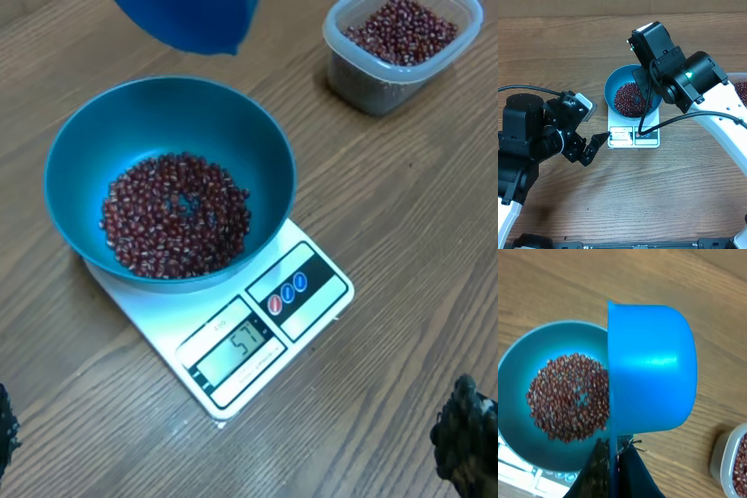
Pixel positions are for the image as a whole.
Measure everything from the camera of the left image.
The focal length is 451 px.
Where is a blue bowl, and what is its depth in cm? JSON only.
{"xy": [171, 181], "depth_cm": 35.5}
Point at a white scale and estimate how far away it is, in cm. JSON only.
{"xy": [247, 332], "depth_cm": 33.9}
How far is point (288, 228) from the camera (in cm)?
37.7
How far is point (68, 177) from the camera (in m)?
0.318
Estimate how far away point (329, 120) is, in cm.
46.3
